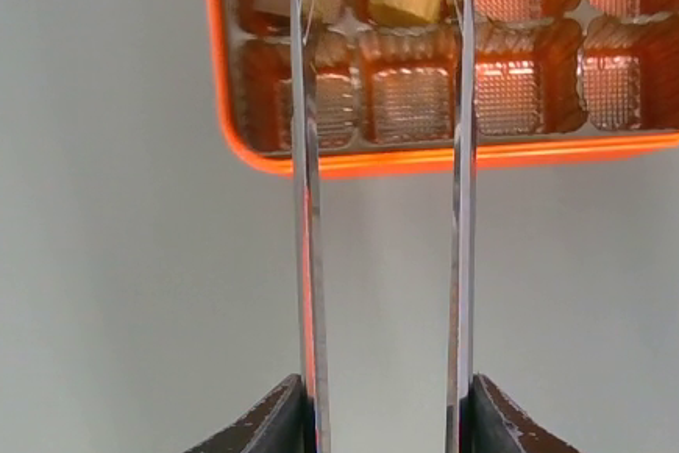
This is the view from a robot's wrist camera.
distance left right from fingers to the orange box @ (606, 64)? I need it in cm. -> 9.3 centimeters to the right
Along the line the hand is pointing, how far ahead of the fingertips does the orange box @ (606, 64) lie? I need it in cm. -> 17.0 centimeters
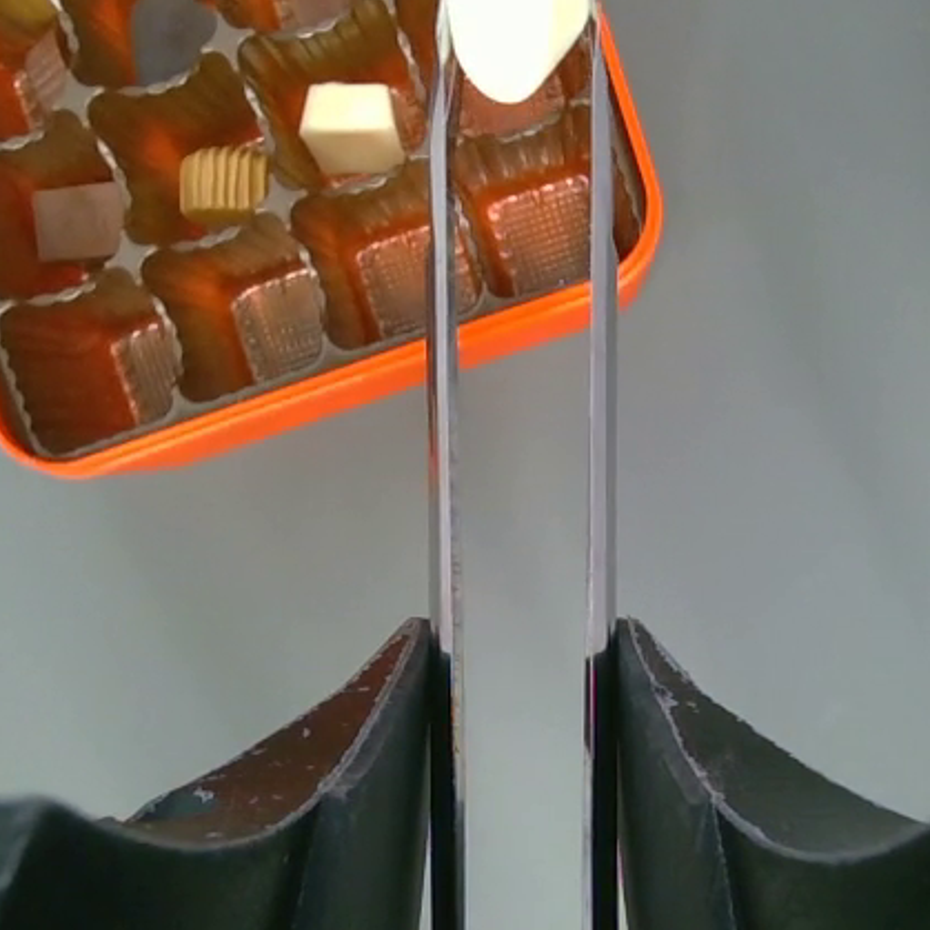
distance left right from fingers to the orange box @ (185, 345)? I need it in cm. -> 9.5 centimeters to the left
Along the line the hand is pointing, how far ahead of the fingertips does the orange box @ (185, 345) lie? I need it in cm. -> 10.9 centimeters
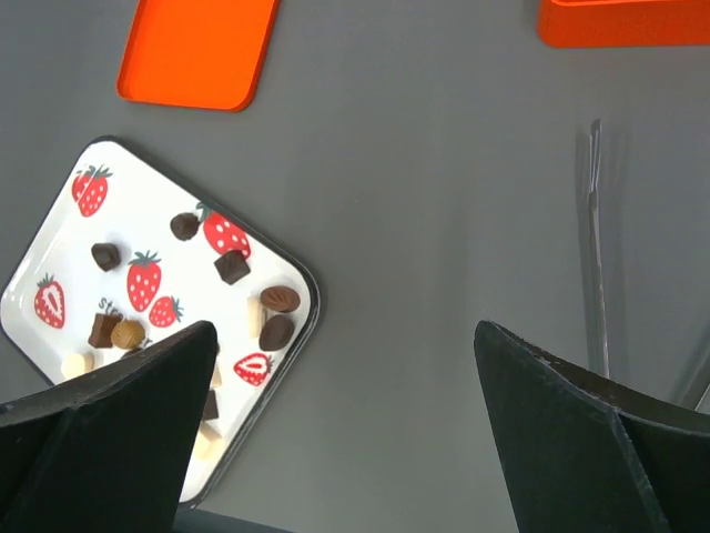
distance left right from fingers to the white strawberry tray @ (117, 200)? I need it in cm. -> 26.3 centimeters to the left
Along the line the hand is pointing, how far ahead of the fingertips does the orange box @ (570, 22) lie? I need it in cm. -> 27.4 centimeters
